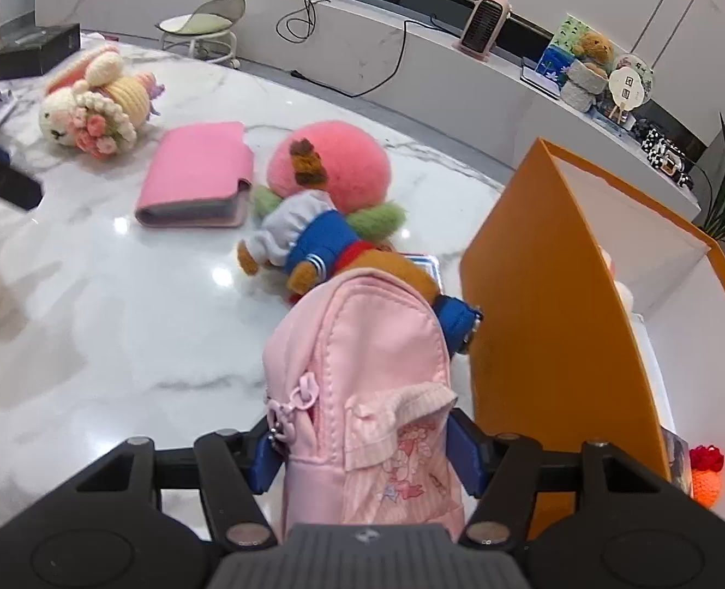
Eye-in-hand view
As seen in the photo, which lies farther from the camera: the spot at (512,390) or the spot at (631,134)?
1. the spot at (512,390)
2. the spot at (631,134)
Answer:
2. the spot at (631,134)
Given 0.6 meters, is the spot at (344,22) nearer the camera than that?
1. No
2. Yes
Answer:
1. No
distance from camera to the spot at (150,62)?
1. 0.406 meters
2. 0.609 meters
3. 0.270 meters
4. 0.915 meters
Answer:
1. 0.406 meters
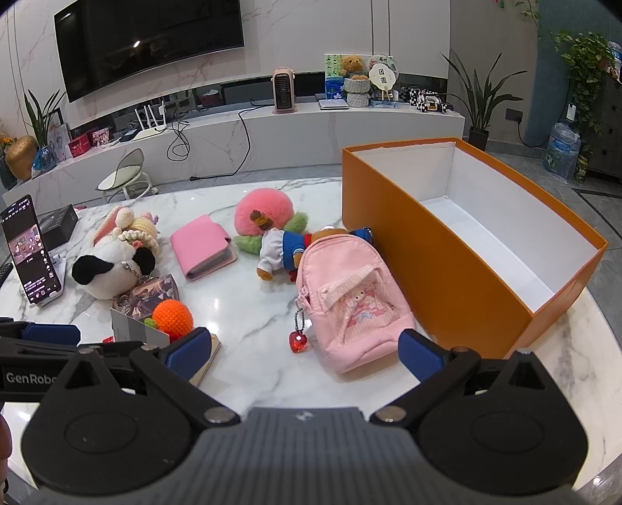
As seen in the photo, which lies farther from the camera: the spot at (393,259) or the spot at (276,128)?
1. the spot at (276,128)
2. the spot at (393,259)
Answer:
1. the spot at (276,128)
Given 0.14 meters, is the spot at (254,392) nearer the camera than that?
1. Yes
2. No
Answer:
2. No
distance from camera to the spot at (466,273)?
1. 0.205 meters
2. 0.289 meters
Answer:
1. 0.205 meters
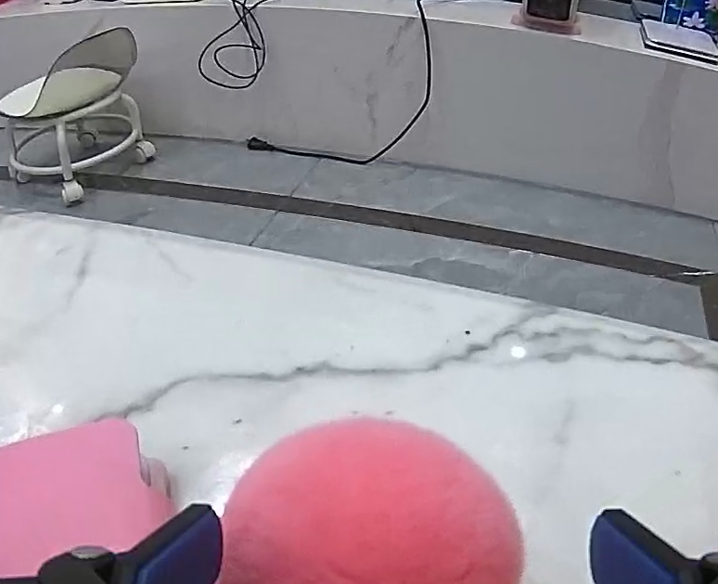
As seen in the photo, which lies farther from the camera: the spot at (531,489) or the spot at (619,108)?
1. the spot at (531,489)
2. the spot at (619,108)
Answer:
2. the spot at (619,108)
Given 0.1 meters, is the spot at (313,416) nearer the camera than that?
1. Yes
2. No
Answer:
2. No
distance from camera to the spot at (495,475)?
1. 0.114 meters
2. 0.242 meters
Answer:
2. 0.242 meters
